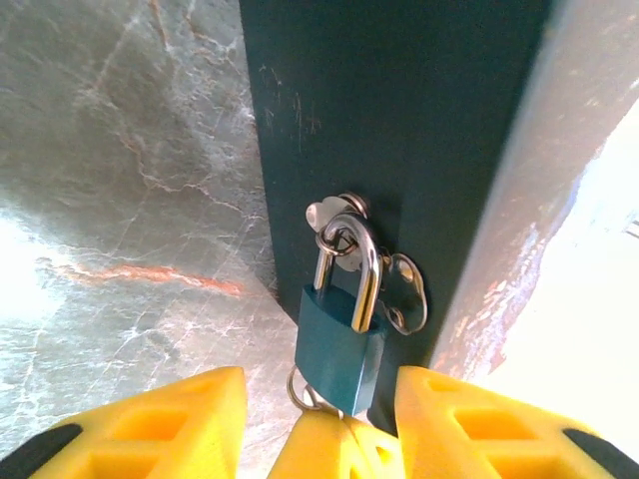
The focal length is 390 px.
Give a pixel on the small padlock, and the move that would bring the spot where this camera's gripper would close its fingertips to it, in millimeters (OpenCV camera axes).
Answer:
(339, 345), offset (5, -10, -1)

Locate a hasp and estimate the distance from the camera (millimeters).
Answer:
(404, 289), 86 millimeters

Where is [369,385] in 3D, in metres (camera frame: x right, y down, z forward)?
(0.014, 0.037, 0.099)

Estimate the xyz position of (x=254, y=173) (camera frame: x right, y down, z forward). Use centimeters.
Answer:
(-1.9, -2.1, 12.3)

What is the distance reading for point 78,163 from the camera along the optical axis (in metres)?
0.09

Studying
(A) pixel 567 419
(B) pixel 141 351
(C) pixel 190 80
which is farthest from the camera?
(B) pixel 141 351

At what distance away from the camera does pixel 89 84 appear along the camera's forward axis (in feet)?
0.27

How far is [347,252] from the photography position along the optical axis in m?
0.10

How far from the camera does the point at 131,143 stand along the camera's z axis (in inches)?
3.74

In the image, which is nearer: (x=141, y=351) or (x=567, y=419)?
(x=567, y=419)

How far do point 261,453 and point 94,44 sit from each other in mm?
255

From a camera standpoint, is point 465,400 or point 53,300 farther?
point 53,300

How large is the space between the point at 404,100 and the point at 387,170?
0.01m

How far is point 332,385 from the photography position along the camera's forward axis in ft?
0.32

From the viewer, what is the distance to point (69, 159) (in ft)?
0.29

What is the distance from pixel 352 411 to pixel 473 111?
0.252 feet

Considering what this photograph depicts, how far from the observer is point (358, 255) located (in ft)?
0.31

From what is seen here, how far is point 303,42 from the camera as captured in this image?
81 mm

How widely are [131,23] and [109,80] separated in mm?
13
